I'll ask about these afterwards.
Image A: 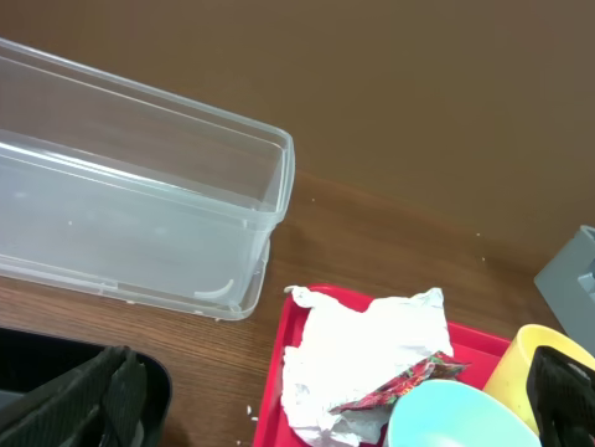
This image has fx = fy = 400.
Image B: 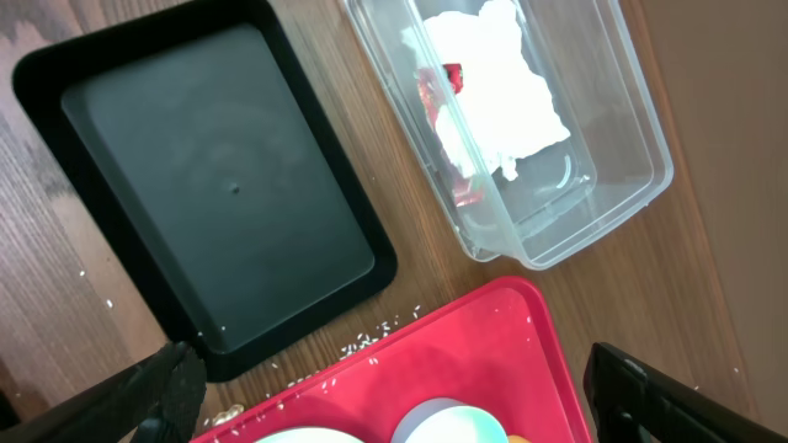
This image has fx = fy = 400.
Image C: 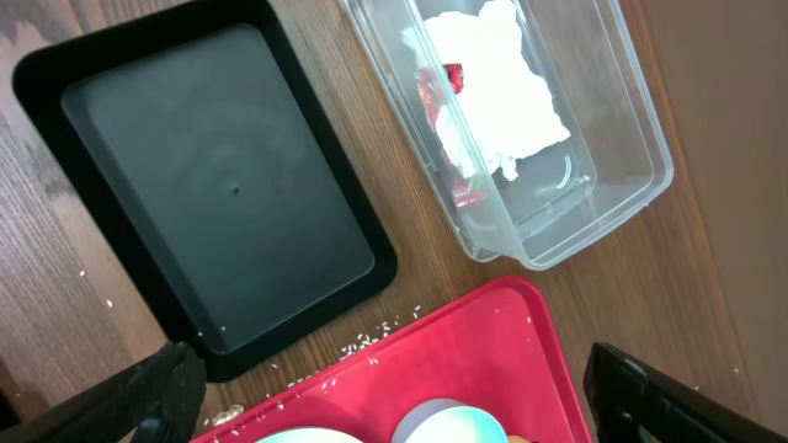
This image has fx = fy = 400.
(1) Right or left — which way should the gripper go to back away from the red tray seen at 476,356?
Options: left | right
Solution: left
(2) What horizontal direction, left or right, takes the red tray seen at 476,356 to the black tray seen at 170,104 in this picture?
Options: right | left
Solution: left
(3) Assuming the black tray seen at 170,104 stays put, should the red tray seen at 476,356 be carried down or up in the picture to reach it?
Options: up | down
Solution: up
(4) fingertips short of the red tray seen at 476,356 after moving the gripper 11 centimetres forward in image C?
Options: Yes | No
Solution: Yes
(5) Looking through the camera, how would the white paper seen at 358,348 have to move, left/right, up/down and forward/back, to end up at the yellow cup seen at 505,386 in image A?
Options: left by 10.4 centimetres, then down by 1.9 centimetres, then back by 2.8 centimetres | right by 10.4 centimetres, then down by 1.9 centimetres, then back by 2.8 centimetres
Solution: right by 10.4 centimetres, then down by 1.9 centimetres, then back by 2.8 centimetres
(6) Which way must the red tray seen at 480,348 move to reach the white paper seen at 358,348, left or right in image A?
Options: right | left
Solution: left
